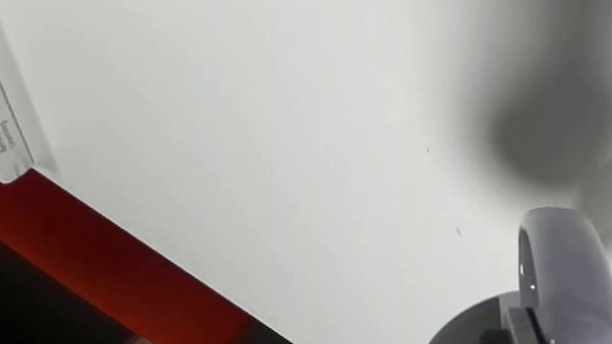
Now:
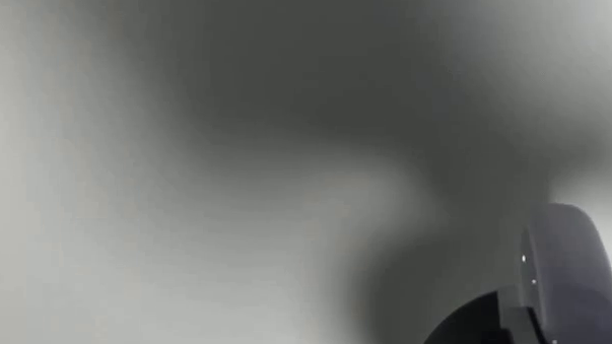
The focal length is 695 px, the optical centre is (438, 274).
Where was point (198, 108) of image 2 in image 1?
out of view
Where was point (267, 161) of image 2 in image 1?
out of view
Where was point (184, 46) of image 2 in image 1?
out of view
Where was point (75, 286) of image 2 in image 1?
out of view
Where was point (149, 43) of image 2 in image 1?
out of view
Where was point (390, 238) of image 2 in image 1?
out of view
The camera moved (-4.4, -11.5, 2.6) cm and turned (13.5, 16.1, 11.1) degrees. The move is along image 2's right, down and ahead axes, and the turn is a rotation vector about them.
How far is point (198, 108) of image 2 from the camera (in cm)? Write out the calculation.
Match in image 1: out of view, so can't triangulate
Depth by eye: about 22.8 cm
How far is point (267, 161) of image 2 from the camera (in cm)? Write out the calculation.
Match in image 1: out of view, so can't triangulate
Depth by eye: about 23.4 cm
